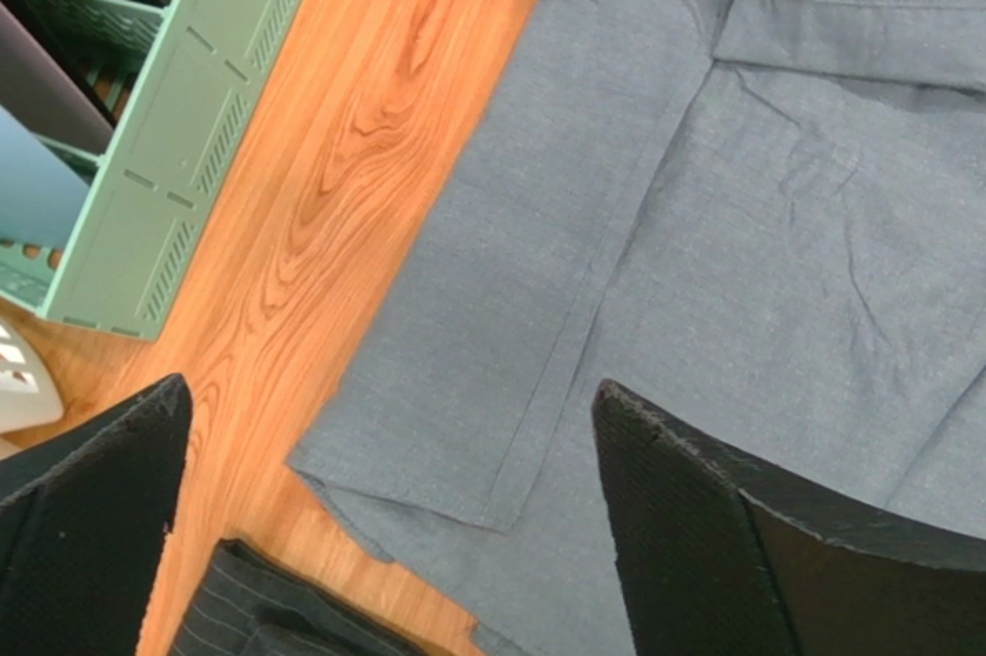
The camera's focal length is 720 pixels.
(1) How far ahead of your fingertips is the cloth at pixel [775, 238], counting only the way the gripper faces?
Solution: 15.4 cm from the fingertips.
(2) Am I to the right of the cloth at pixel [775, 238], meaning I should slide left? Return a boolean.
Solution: False
